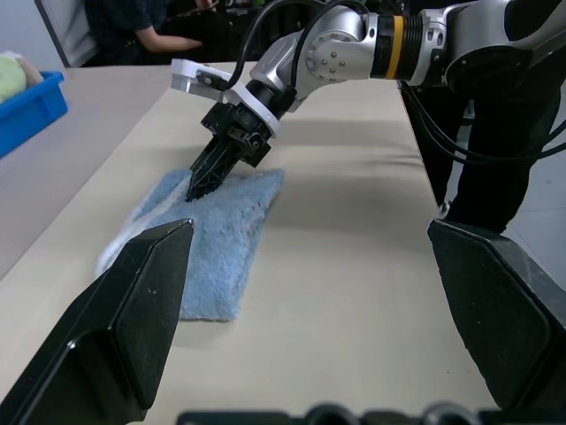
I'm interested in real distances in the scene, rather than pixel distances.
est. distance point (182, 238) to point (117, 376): 3.8 cm
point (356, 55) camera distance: 30.2 cm
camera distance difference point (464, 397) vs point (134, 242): 11.7 cm
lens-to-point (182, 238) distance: 9.3 cm
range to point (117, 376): 6.3 cm
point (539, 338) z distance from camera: 6.0 cm
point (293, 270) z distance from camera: 27.2 cm
